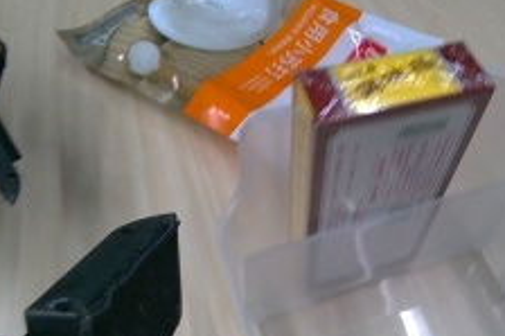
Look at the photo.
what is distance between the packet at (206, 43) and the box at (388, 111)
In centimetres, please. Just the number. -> 20.4
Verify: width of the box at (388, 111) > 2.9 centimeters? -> Yes
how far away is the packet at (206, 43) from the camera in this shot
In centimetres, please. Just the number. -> 31.2
